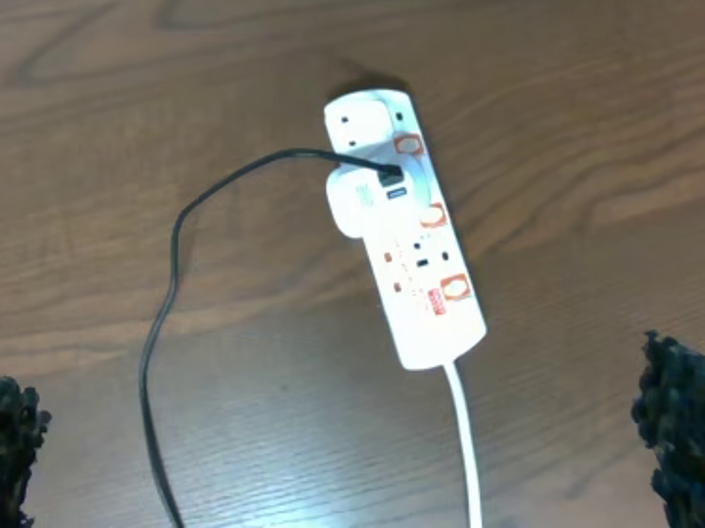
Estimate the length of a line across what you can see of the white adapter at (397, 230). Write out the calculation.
True size: about 20.7 cm
Edge pixels: (350, 94), (443, 363)
Apparent size = sqrt((443 - 350)^2 + (363 - 94)^2) = 285 px
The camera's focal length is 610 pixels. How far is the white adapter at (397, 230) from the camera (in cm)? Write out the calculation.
Depth = focal length * true size / apparent size = 610 * 20.7 / 285 = 44.3 cm
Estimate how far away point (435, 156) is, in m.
0.48
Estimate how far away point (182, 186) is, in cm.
48.9
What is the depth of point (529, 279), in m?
0.46
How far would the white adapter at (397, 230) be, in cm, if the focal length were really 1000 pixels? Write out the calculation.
Depth = focal length * true size / apparent size = 1000 * 20.7 / 285 = 72.6 cm
